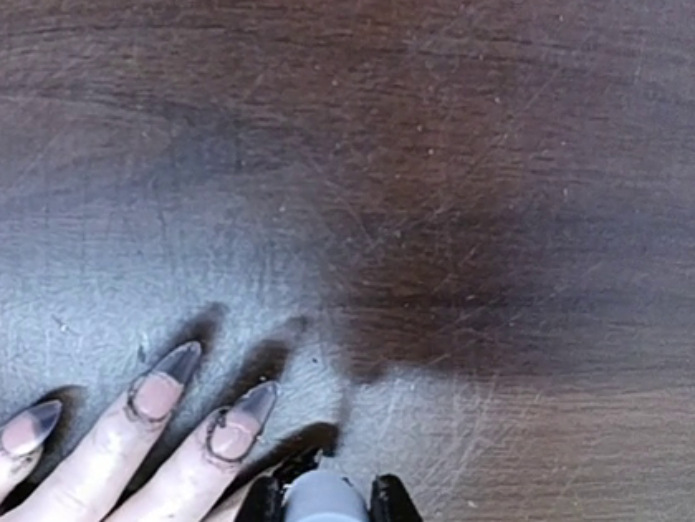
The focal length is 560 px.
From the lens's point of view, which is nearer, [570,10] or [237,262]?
[570,10]

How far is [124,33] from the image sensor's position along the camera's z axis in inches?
4.23

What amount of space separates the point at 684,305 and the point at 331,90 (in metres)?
0.093

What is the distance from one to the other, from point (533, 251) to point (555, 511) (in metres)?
0.074

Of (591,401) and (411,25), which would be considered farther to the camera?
(591,401)

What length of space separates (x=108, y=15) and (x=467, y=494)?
14.3 cm

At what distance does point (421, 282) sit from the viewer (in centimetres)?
11.8

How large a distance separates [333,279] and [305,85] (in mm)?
41

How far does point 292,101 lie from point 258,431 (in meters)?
0.069

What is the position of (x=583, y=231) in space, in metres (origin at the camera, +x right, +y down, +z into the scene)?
(0.050, -0.005, 0.111)

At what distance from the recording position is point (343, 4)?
0.102 m

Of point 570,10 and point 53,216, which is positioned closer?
point 570,10

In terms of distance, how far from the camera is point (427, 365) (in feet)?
0.407

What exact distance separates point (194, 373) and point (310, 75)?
0.075 meters

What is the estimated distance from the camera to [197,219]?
11.9 centimetres

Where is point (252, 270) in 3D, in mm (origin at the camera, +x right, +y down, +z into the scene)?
(-21, 2, 121)

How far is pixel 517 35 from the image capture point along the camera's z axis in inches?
3.96

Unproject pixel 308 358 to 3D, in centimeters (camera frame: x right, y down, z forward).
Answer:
(-0.9, 2.2, 12.6)

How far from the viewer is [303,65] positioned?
107 mm

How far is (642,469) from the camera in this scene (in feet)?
0.422

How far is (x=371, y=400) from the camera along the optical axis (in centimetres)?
12.8
